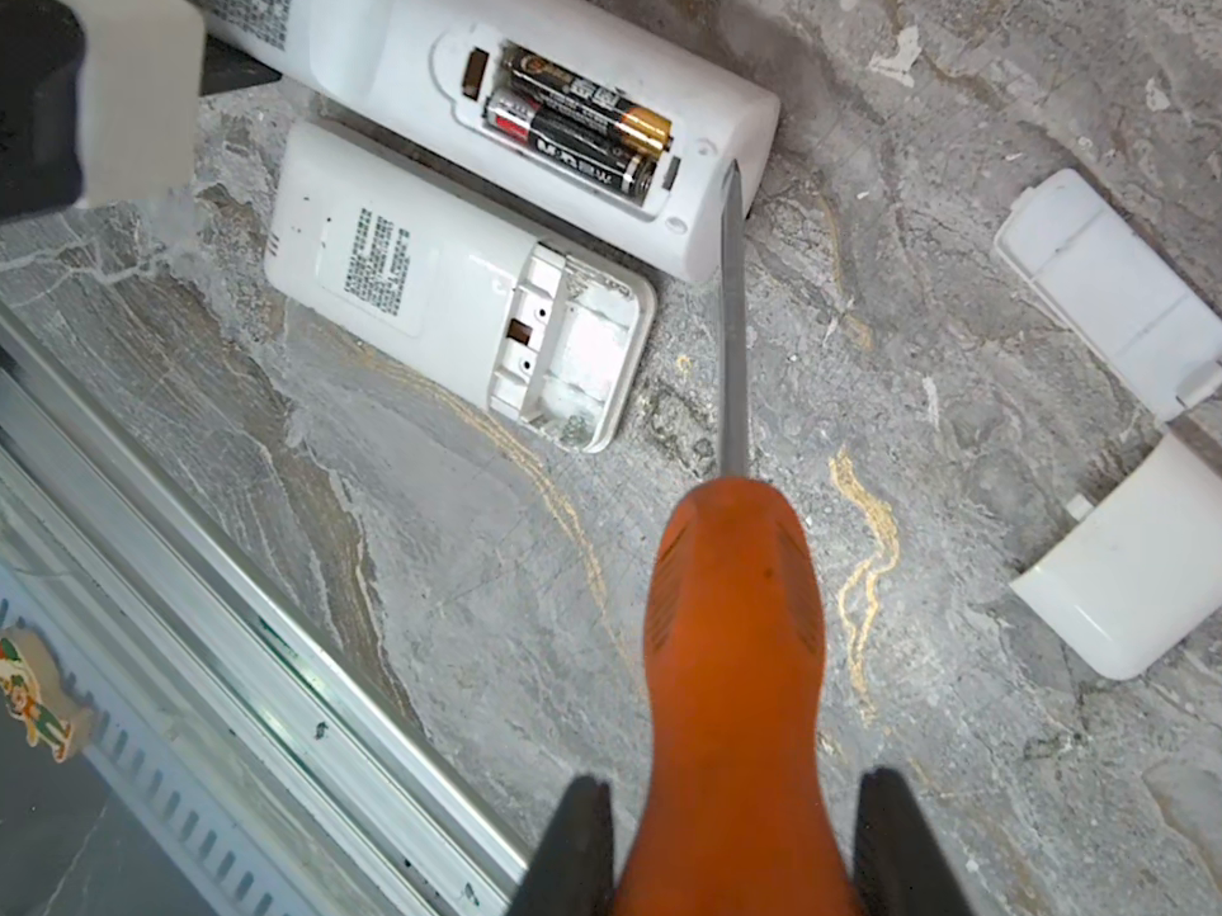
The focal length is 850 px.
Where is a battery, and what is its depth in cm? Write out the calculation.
Pixel: (536, 126)
Edges: (488, 103), (650, 184)
Apparent span = sqrt((650 - 488)**2 + (184 - 103)**2) = 181 px
Physical span ~ 4.5 cm
Depth = focal length * physical span / apparent span = 850 * 4.5 / 181 = 21.1 cm
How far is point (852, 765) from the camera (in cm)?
24.9
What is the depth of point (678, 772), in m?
0.083
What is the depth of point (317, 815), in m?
0.324
